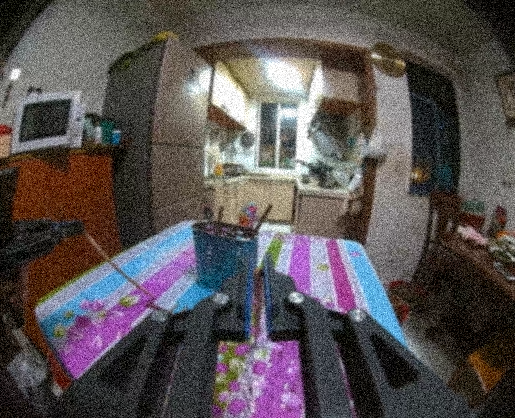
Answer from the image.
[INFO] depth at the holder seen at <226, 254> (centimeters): 38
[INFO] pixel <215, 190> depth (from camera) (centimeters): 190
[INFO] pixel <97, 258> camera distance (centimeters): 79
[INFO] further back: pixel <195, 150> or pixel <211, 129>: pixel <211, 129>
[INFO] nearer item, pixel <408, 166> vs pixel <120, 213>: pixel <120, 213>
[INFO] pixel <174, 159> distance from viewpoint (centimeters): 107
